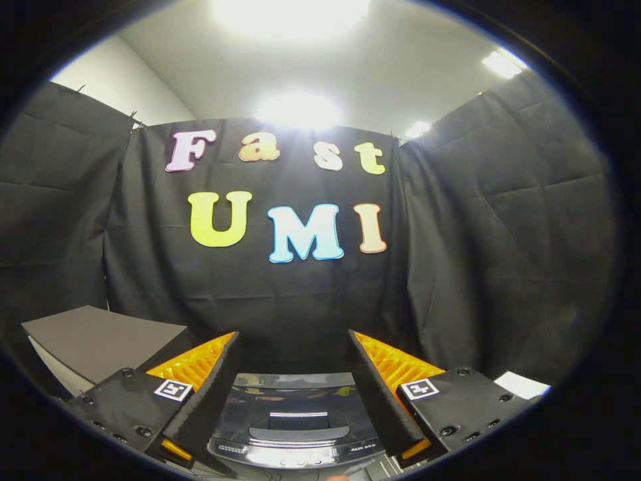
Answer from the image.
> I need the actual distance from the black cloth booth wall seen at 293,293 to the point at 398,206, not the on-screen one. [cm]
approximately 83.9 cm
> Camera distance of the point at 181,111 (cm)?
approximately 185.9 cm
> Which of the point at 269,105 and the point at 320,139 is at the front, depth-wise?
the point at 320,139
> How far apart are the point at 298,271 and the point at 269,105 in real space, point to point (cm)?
approximately 267.9 cm
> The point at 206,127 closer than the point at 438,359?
no
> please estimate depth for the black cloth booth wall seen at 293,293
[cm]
approximately 100.8 cm
